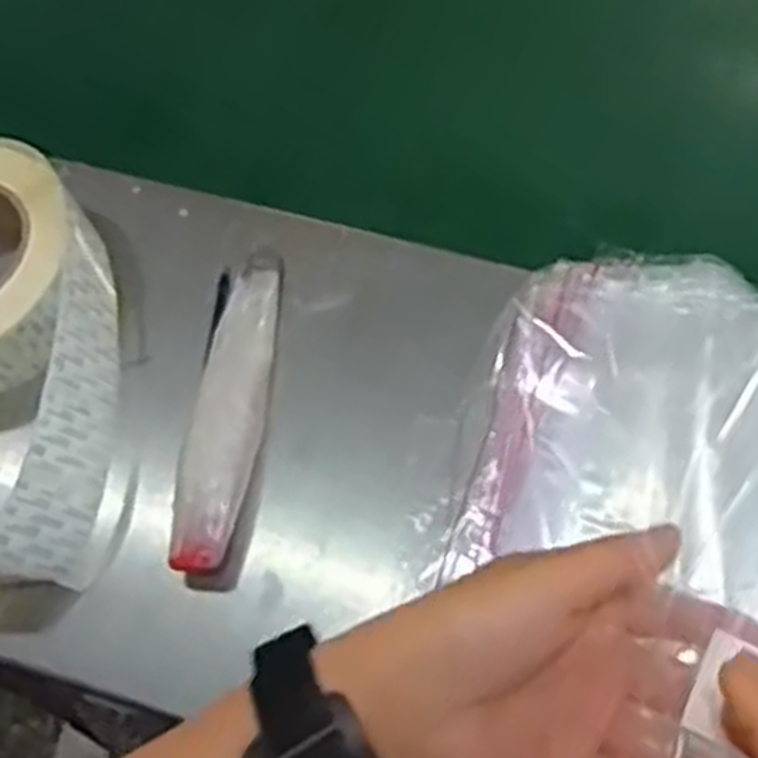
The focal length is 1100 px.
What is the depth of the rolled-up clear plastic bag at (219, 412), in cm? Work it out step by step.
Edges: (267, 249), (191, 577)
Actual size ≈ 15.5 cm
Apparent size = √((267 - 191)² + (577 - 249)²) = 337 px
Depth = focal length · actual size / apparent size = 1100 · 15.5 / 337 = 50.6 cm
